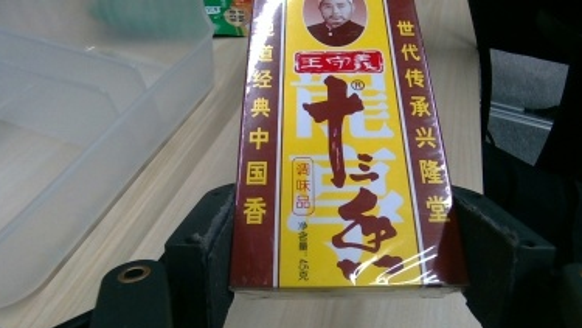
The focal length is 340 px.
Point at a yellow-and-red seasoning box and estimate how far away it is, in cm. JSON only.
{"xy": [345, 218], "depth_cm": 7.9}
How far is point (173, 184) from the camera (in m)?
0.22
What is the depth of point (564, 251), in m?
0.29
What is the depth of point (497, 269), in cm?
6.5
